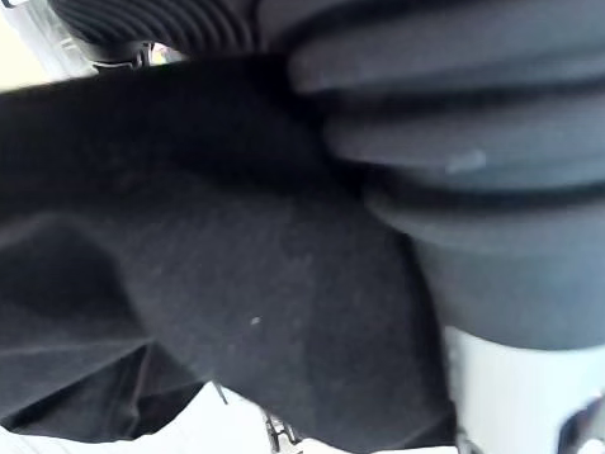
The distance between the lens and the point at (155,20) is 7 cm.
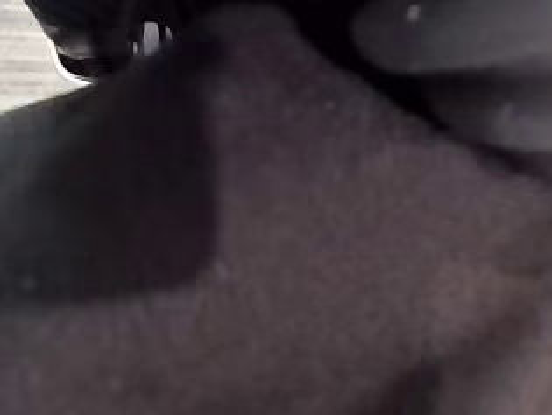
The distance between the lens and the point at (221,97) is 7 cm.
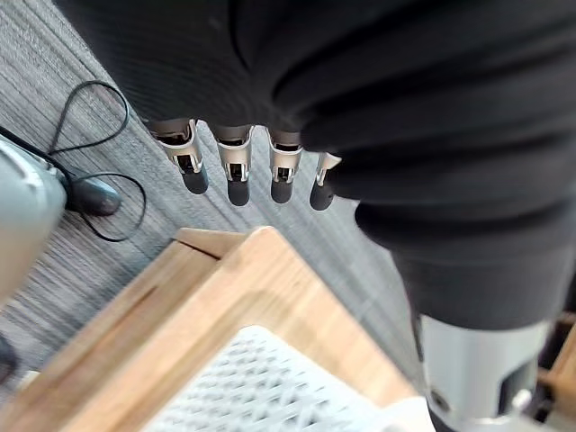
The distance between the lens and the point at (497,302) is 6 cm.
